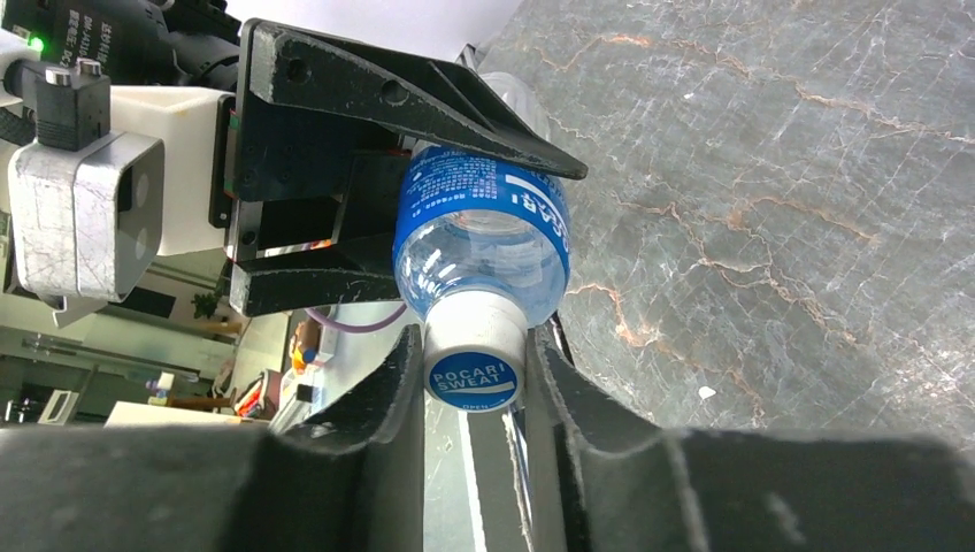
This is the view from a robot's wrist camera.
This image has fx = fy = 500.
> Does the width of the bottle exceed 0.08 m? Yes or no?
No.
> In camera terms, the target is the white cap at (475, 319): what left/right, up/down and forward/back move should the bottle at (482, 223) make to get there?
0.002 m left, 0.029 m down, 0.029 m back.
